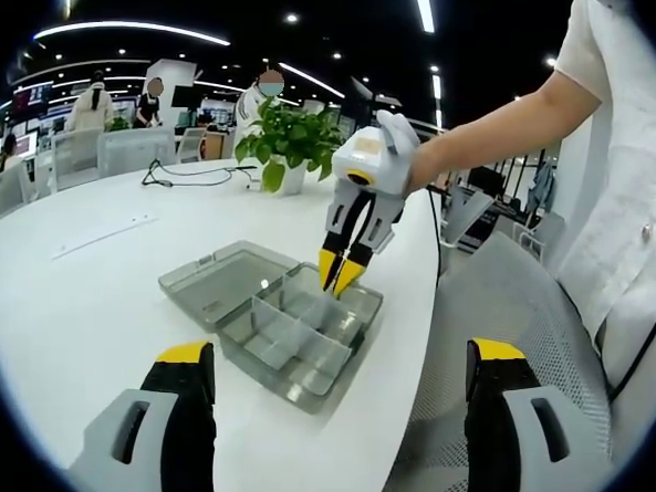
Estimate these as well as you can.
**Question:** Tell me whether the box at pixel (279, 381) is closer to the camera than the surface at (298, 219). Yes or no?
**Answer:** yes

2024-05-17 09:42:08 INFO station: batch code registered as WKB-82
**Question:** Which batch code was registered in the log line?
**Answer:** WKB-82

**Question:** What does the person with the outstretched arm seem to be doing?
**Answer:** They seem to be using a hand-held gripper to place something in, or take something from, a compartment of the clear container.

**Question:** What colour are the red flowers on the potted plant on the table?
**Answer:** The plant has no red flowers that can be seen, just green leaves.

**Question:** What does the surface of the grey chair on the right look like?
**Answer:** It has a fine mesh texture covered in tiny holes.

